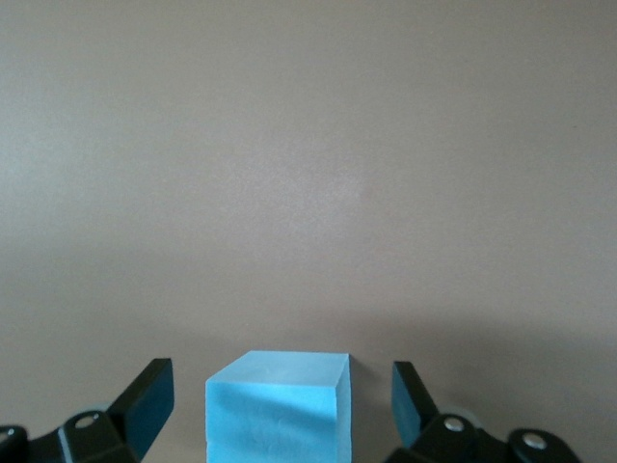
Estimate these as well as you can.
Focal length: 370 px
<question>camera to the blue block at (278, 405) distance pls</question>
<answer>16.1 cm</answer>
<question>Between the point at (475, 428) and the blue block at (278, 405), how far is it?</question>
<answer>8.6 cm</answer>
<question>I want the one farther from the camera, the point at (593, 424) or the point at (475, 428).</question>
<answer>the point at (593, 424)</answer>
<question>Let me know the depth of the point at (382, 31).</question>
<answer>22.4 cm</answer>
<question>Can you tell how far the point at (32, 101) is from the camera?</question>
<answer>27.5 cm</answer>
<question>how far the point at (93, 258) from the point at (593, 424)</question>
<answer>31.2 cm</answer>
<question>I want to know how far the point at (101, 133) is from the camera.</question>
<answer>26.1 cm</answer>
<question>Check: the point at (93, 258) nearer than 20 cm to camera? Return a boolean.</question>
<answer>false</answer>
